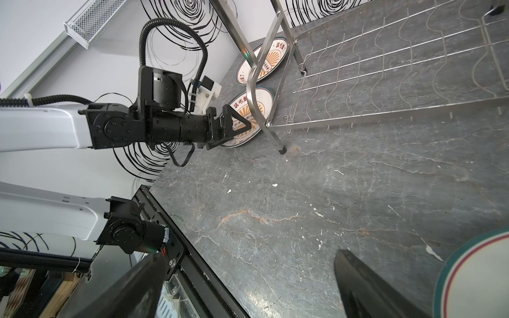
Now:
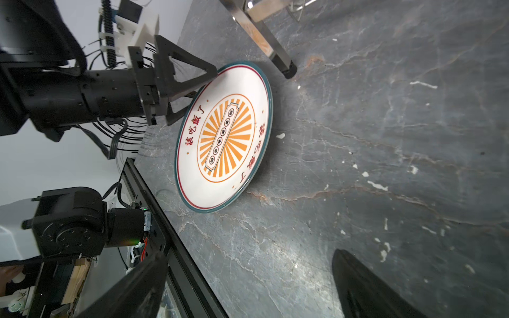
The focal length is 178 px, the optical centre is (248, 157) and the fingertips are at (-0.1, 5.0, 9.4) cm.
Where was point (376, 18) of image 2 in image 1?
[324, 137]
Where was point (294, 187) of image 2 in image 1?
[280, 213]
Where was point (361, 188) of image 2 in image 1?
[312, 215]
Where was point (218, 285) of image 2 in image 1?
[225, 276]
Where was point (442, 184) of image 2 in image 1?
[342, 215]
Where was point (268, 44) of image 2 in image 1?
[271, 134]
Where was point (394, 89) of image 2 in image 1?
[328, 171]
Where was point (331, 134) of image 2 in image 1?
[301, 188]
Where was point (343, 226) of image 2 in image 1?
[303, 234]
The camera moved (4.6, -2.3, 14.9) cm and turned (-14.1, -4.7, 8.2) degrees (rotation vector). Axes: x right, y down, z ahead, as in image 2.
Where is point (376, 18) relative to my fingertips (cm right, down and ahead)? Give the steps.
In image 1: (324, 137)
Lens distortion: small, but non-square pixels can throw off triangulation
Depth by eye ≈ 15.7 cm
Right of the camera ≈ 11.4 cm
Down from the camera ≈ -11.6 cm
Offset = (right, down, depth) - fingertips = (11.4, -11.6, 15.7) - (-0.1, 5.0, 9.4) = (11.5, -16.6, 6.3) cm
Is that point where the fingertips would close? no
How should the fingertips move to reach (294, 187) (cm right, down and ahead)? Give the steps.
In image 1: (280, 213)
Lens distortion: small, but non-square pixels can throw off triangulation
Depth by eye ≈ 17.2 cm
Right of the camera ≈ 4.4 cm
Down from the camera ≈ 2.7 cm
Offset = (right, down, depth) - fingertips = (4.4, 2.7, 17.2) - (-0.1, 5.0, 9.4) = (4.5, -2.3, 7.8) cm
Is that point where the fingertips would close? no
